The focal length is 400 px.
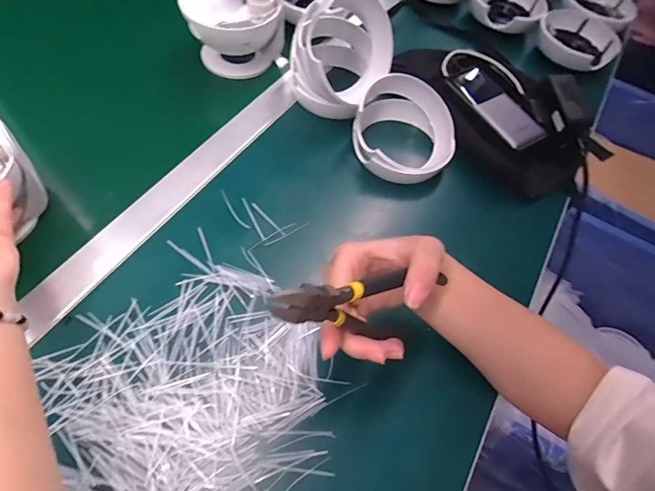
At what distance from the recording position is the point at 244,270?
376 millimetres

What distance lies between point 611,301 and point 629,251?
0.126 meters

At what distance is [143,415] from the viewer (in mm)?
302

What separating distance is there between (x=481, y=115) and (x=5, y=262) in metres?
0.475

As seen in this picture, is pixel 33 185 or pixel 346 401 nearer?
pixel 346 401

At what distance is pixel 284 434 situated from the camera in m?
0.309

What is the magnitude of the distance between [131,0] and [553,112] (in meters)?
0.586

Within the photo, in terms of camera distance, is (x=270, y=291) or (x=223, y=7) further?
(x=223, y=7)

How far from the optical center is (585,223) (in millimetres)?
729

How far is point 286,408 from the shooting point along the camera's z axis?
1.037 feet

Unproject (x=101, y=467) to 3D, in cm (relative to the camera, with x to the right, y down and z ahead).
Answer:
(-16.0, 15.8, 28.3)

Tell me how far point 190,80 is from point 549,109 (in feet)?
1.617

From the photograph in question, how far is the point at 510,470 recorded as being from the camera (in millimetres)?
589

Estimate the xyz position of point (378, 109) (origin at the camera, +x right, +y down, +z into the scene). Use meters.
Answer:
(0.064, -0.171, 0.503)

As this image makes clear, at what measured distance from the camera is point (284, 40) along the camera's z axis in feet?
1.717

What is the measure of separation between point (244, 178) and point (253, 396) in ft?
0.743

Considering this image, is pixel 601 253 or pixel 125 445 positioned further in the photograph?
pixel 601 253

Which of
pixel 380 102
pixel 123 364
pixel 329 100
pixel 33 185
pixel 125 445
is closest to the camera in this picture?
pixel 125 445

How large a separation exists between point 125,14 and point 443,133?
0.481 metres

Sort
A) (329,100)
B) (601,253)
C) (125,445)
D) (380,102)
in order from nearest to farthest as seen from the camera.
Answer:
(125,445), (329,100), (380,102), (601,253)

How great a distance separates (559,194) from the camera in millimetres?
491

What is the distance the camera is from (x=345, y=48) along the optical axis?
0.529m

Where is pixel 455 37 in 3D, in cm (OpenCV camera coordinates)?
(20.7, -33.6, 64.5)
